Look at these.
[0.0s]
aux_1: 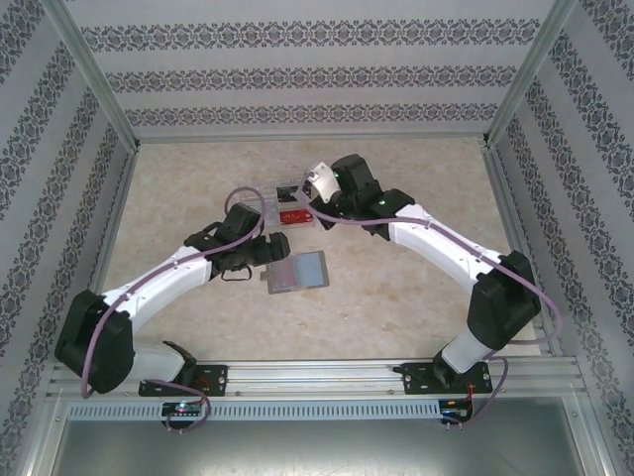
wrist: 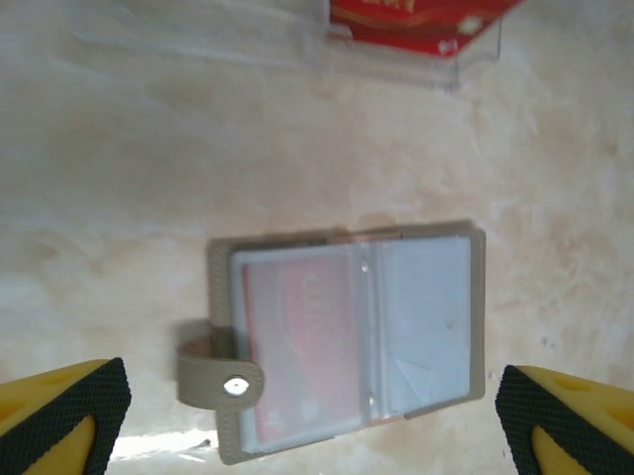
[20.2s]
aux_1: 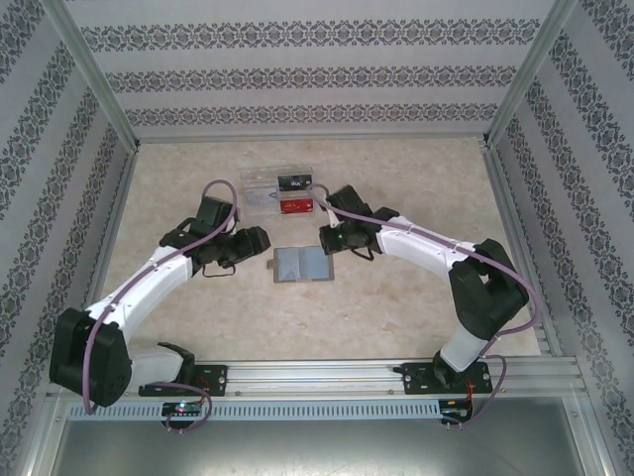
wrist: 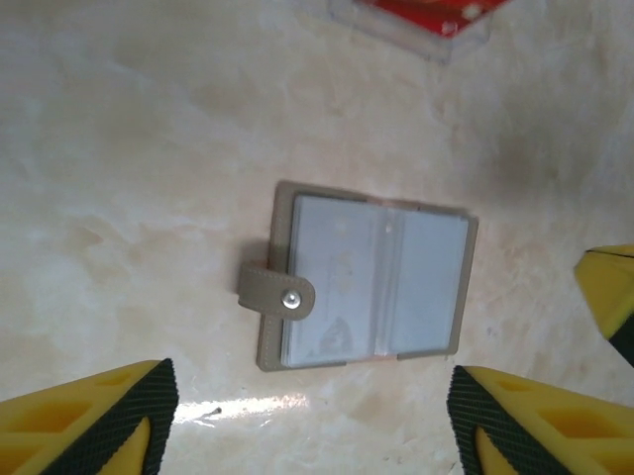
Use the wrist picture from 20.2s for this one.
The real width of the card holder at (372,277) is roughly 10.5 cm.
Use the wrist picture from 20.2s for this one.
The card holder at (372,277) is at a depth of 24.0 cm.
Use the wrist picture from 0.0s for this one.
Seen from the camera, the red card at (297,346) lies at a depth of 18.7 cm.
